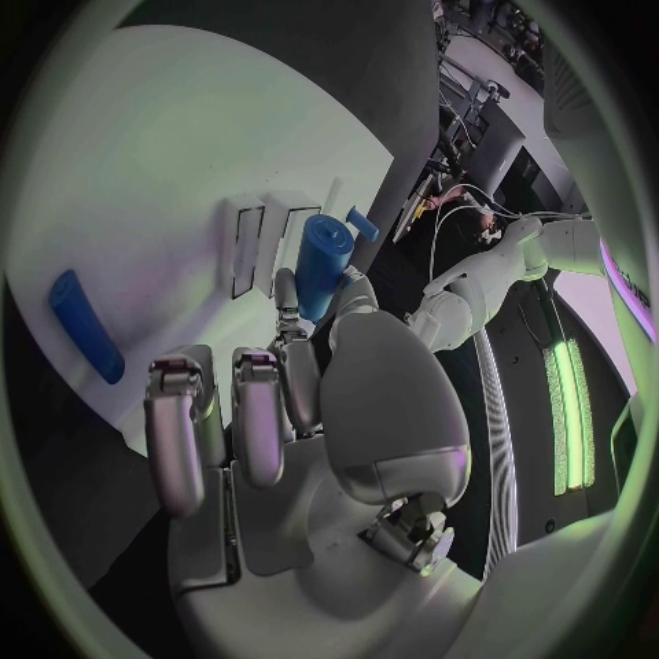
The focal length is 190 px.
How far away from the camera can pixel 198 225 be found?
0.257 feet

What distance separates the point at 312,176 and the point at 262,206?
61 millimetres

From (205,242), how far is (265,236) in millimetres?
39

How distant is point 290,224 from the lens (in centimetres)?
11.7

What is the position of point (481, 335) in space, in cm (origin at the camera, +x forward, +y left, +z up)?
(235.7, -253.2, -8.9)

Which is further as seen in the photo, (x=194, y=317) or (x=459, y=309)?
(x=459, y=309)

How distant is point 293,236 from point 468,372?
2.659 m

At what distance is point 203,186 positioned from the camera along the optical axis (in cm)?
6.8

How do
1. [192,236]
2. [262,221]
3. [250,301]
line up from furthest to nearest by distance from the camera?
[250,301], [262,221], [192,236]

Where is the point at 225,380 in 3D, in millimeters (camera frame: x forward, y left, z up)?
(208, 122, -52)

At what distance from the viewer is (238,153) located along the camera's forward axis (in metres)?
0.072

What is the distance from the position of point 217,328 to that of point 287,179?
0.111 metres

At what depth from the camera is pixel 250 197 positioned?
9.3 centimetres

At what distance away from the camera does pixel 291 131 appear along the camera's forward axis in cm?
8.8

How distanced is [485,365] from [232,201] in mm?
3093

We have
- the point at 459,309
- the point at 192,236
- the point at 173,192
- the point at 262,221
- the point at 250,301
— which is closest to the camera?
the point at 173,192

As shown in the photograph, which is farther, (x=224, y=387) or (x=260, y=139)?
(x=224, y=387)

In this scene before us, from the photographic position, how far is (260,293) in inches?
6.79

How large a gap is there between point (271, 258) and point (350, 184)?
0.420 ft

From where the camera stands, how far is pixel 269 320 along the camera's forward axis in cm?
22.5

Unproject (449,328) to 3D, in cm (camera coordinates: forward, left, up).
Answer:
(26.6, -20.7, 0.0)

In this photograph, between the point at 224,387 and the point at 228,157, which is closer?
the point at 228,157

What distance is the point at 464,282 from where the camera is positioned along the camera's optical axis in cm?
27.7
